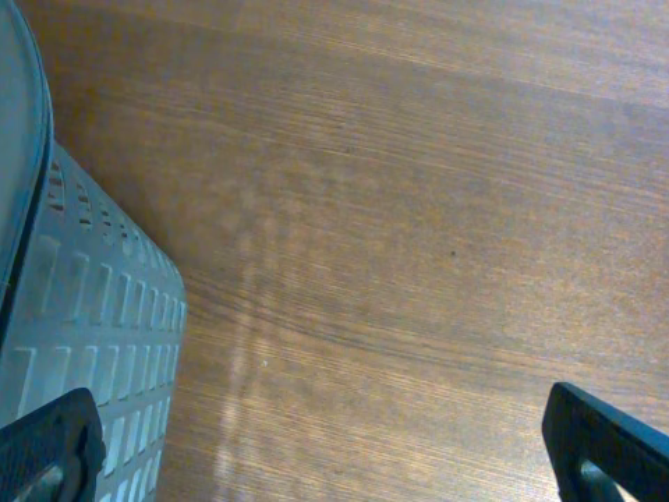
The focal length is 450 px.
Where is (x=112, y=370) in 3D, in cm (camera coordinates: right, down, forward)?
(-11.2, 6.0, 22.3)

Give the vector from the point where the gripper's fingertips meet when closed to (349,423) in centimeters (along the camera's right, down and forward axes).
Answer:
(1.4, 10.3, 26.4)

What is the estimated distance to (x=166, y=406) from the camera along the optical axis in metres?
0.352

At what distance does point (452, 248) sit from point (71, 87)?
39.4 cm

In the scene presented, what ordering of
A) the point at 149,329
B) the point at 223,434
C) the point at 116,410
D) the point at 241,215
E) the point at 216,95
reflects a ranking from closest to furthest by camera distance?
1. the point at 116,410
2. the point at 149,329
3. the point at 223,434
4. the point at 241,215
5. the point at 216,95

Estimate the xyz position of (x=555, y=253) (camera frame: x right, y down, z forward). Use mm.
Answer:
(187, 2, 387)

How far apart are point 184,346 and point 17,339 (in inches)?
9.63

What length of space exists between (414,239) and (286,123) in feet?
0.523

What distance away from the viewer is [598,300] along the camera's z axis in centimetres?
37.7

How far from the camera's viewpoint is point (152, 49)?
443mm

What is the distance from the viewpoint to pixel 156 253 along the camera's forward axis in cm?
30.3

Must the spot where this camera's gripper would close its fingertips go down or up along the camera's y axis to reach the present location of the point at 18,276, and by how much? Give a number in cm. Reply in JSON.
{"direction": "up", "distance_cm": 2.7}

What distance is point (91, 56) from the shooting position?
17.43 inches

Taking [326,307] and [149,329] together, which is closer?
[149,329]

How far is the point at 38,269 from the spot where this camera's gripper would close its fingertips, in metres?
0.111

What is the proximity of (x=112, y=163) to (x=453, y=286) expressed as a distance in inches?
12.89

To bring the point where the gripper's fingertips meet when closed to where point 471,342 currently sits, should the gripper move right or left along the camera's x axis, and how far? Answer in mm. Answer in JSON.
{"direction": "right", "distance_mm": 115}

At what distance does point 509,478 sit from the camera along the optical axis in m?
0.348

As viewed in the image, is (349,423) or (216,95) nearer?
(349,423)

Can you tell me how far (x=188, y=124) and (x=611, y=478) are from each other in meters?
0.422

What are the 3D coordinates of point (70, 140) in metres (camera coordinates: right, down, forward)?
(-0.251, -0.105, 0.421)

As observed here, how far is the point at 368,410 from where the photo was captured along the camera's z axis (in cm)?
36.1

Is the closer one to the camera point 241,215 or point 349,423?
point 349,423

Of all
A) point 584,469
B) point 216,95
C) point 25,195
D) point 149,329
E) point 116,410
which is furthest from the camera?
point 216,95

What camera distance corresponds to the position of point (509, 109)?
41.9 centimetres

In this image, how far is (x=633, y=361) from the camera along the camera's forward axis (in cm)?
36.5

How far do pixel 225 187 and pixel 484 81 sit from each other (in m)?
0.261
